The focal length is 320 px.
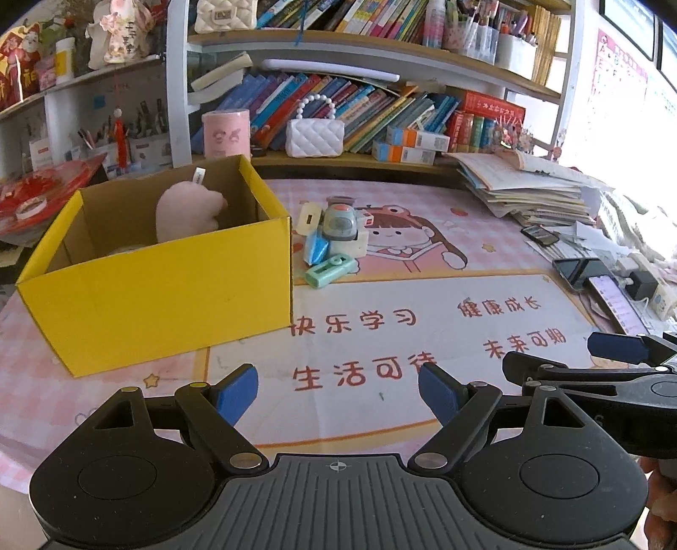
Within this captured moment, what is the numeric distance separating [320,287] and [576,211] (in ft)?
2.02

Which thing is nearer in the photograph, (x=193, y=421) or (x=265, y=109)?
(x=193, y=421)

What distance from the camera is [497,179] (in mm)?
524

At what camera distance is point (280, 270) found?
0.859ft

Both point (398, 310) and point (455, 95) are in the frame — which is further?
point (455, 95)

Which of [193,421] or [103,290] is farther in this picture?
[103,290]

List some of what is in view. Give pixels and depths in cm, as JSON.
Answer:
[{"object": "yellow box", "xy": [169, 292], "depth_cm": 22.1}, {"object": "pink plush", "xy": [186, 209], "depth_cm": 31.0}]

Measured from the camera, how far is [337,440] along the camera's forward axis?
0.725 ft

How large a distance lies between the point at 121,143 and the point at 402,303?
661 mm

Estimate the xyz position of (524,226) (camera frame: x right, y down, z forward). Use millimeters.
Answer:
(390, -140, 579)

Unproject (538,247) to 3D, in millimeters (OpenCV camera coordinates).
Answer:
(378, -86, 515)

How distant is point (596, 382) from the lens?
9.7cm

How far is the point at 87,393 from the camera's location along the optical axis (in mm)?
211

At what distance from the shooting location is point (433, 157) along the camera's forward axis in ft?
2.25

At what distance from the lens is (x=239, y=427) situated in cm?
21.9

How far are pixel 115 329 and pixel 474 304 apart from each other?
1.256ft

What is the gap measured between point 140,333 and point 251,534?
0.806 feet

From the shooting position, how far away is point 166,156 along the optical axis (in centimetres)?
68.4
